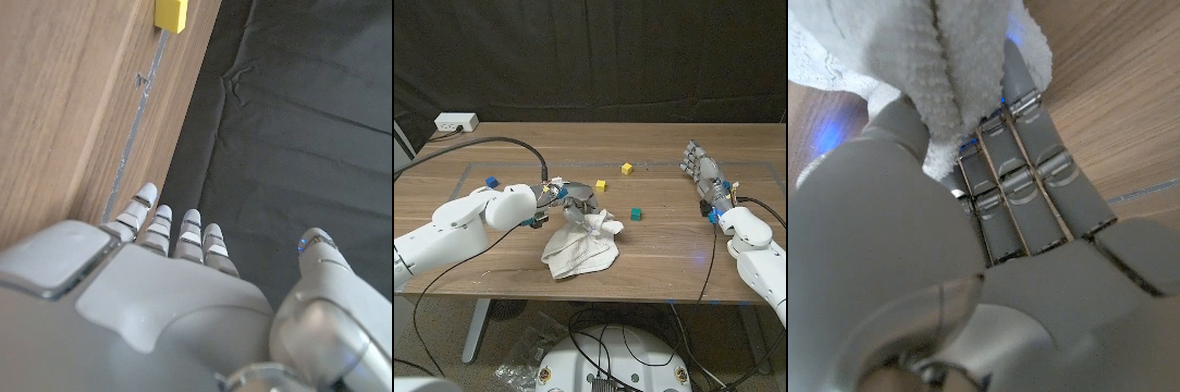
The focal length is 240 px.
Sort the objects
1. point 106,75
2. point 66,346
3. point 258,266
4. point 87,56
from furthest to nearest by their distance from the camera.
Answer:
point 258,266, point 106,75, point 87,56, point 66,346

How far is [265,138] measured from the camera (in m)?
0.53

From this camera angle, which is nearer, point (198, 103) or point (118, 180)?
point (118, 180)

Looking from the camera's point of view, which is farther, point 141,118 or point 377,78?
point 377,78

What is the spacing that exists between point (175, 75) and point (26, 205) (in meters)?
0.29

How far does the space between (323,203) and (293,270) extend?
0.15 metres

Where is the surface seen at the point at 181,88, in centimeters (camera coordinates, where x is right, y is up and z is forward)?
(-2.4, 17.0, 42.4)

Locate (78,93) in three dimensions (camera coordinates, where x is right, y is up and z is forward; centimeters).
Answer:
(-7.6, 6.1, 16.4)

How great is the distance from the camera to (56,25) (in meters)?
0.13

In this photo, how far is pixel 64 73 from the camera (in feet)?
0.48

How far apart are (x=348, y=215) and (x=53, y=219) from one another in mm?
562

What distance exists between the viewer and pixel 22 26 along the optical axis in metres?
0.11

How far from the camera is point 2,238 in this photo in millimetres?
138

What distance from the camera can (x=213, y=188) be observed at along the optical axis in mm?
531

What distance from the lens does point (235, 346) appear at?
0.197 ft

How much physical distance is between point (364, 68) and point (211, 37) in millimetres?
352

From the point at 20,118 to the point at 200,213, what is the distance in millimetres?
419

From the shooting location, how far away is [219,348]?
60mm

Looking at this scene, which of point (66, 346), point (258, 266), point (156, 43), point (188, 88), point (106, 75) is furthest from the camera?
point (258, 266)

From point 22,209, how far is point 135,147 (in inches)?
6.42

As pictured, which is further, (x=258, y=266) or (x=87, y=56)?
(x=258, y=266)

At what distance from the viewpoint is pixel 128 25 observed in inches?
7.88

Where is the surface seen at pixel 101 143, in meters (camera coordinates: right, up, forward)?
(-0.079, 0.040, 0.214)
